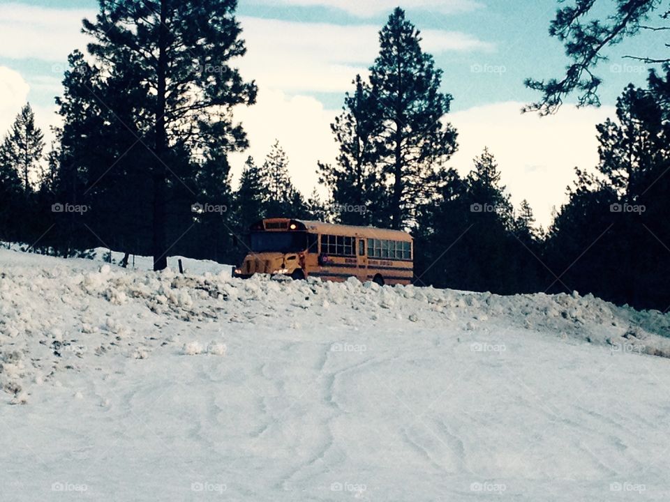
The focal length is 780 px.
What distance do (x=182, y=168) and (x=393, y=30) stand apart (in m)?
18.9

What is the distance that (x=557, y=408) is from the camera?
10539 millimetres

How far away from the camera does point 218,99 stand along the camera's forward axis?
3406 centimetres

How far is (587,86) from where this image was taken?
22.9 metres

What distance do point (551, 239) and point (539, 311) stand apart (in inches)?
1429

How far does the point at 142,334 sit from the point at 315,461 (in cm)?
538

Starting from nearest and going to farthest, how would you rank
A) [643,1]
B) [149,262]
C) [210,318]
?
[210,318], [643,1], [149,262]

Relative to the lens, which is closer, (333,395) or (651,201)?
(333,395)

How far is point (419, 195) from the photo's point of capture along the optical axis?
45.5 metres

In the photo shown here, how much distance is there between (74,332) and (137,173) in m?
22.5

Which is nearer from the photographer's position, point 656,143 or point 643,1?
point 643,1

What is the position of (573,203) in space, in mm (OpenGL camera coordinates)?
(13145, 2598, -42875)

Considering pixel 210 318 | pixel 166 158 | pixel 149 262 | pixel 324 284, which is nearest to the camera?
pixel 210 318

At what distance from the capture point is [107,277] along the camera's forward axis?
1530 cm

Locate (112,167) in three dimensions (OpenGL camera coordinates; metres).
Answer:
(-9.43, 3.53, -32.88)

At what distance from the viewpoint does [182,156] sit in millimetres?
33938

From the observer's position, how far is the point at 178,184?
112 feet

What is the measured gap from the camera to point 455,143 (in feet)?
150

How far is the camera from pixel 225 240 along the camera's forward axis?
76812 mm

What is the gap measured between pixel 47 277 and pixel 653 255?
2735 centimetres

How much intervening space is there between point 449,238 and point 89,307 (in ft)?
132

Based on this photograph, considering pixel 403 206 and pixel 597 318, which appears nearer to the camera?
pixel 597 318

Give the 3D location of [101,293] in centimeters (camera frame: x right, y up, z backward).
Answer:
(-428, -79, -1424)
